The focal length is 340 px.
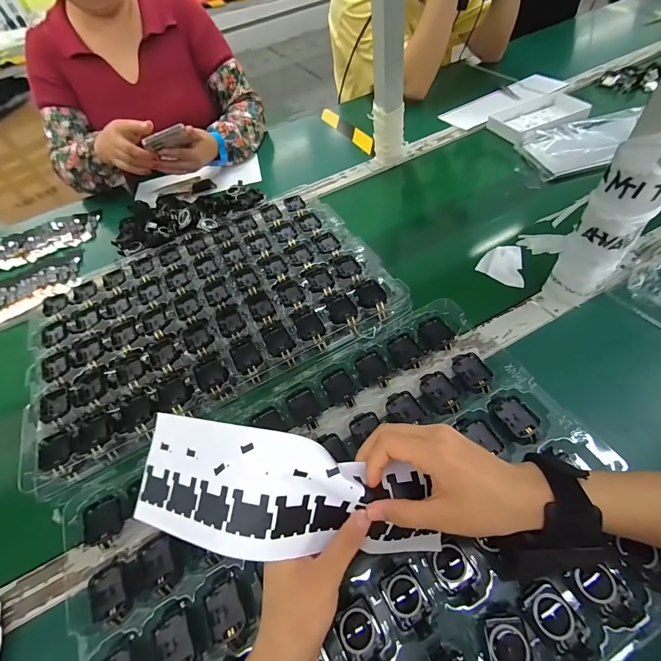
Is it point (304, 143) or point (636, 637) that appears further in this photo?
point (304, 143)

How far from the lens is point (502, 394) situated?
14.77 inches

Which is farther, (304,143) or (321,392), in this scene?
(304,143)

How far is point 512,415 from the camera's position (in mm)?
362

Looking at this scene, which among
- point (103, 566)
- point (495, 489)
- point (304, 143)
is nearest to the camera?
point (495, 489)

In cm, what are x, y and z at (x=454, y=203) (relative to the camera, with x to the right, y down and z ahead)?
(39.0, -40.0, 107.9)

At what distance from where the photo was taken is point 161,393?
0.42 metres

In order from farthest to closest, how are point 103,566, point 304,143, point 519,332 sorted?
point 304,143
point 519,332
point 103,566

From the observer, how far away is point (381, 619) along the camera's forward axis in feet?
0.96

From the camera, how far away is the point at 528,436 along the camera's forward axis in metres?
0.34

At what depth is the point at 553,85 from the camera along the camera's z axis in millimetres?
783

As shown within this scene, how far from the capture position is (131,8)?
676mm

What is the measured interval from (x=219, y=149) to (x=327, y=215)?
1.114ft

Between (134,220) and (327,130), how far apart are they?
20.57 inches

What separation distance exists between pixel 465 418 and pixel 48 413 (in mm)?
490

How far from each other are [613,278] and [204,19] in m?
0.89

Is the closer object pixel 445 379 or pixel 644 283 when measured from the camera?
pixel 445 379

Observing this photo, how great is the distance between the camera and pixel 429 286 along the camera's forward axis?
1.32 m

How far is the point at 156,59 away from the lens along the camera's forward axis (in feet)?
2.34

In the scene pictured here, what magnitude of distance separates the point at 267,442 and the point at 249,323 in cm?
23.8

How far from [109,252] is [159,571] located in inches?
22.65

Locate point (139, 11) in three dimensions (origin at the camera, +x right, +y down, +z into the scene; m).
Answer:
(-0.378, -0.632, 0.680)

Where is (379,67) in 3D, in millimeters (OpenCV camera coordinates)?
(83, -440, 571)
